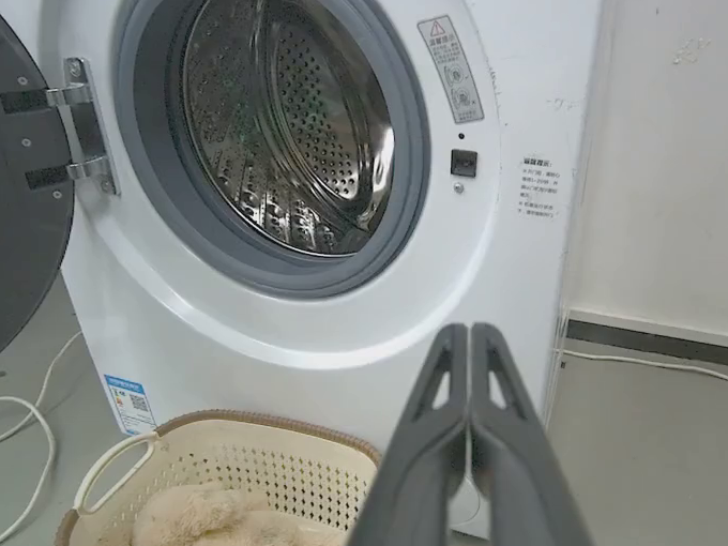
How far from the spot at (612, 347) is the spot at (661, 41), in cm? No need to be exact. 56
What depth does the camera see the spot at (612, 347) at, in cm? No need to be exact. 100
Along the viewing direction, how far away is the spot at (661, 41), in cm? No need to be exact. 77
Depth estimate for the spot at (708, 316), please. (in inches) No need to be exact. 35
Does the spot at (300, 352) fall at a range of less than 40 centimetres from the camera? nope
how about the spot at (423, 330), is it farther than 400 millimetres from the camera yep
